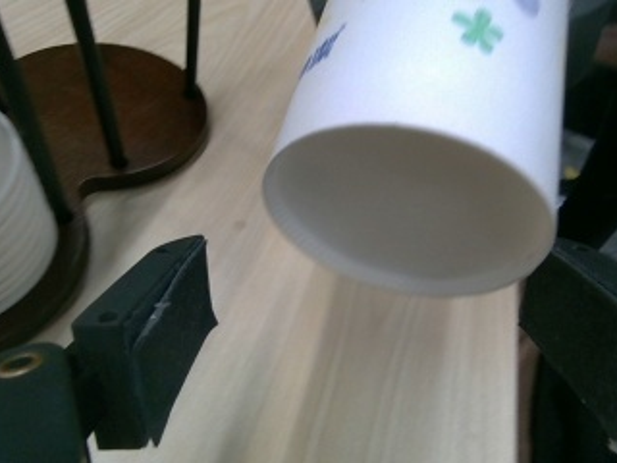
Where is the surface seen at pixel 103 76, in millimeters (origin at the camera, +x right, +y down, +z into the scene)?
(-79, -60, 164)

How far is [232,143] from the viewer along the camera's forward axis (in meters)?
0.243

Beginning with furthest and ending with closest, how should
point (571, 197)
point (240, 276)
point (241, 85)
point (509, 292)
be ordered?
1. point (571, 197)
2. point (241, 85)
3. point (509, 292)
4. point (240, 276)

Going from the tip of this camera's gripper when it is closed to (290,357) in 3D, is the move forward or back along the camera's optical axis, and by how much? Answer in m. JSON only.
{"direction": "forward", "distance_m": 0.064}

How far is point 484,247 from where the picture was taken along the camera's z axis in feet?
0.263

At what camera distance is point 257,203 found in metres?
0.222

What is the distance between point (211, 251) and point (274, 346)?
5.4 centimetres

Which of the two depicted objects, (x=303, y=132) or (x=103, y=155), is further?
(x=103, y=155)

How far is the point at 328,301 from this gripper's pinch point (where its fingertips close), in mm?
87

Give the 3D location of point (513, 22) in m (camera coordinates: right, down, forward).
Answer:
(0.036, -0.036, 0.071)

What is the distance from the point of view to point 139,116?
22.5 centimetres

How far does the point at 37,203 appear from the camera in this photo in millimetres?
153

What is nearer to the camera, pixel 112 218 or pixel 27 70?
pixel 112 218

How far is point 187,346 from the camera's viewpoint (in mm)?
89

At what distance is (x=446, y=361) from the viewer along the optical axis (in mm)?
191

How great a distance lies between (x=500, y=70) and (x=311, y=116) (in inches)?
1.26

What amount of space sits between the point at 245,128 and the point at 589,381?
219 millimetres

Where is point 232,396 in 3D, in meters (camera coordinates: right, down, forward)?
(-0.029, 0.064, 0.163)

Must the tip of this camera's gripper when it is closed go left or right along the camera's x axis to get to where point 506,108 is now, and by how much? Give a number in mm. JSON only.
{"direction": "right", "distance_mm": 17}

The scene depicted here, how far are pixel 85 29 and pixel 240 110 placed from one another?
0.119 metres

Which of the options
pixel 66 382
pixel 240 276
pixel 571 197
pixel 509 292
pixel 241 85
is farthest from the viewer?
pixel 571 197

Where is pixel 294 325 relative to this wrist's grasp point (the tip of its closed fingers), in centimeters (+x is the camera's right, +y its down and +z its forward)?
(-2.1, 3.4, 7.3)

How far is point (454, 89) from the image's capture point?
64 mm

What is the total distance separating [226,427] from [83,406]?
10.4 centimetres

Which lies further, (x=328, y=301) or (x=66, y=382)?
(x=328, y=301)

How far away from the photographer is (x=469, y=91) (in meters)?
0.064

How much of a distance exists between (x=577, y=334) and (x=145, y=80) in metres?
0.245
